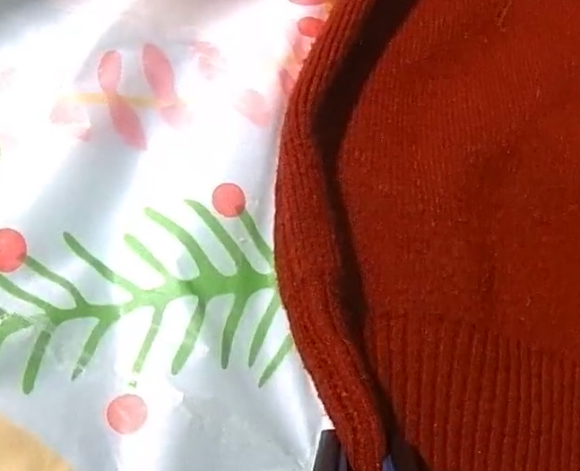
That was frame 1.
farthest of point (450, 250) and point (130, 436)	Point (450, 250).
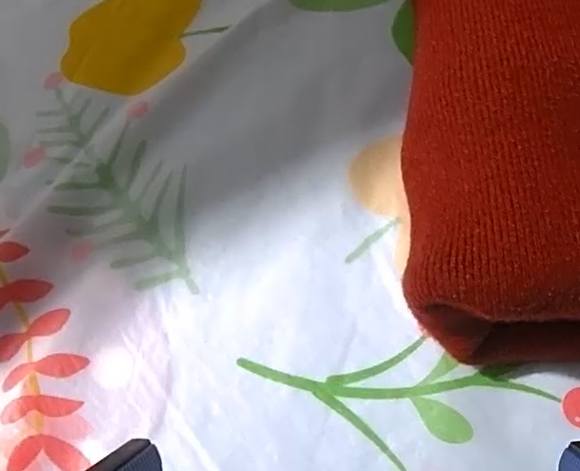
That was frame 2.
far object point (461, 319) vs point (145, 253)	Point (145, 253).
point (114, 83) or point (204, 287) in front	Point (204, 287).
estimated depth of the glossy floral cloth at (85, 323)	22.6 centimeters.
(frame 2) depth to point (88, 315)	22.7 centimeters.
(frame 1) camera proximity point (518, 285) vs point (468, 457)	Point (468, 457).
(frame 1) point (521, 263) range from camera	19.9 centimeters.
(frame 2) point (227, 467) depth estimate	19.3 centimeters.
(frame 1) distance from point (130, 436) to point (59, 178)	6.8 centimeters.
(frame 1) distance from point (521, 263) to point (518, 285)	0.8 centimeters.
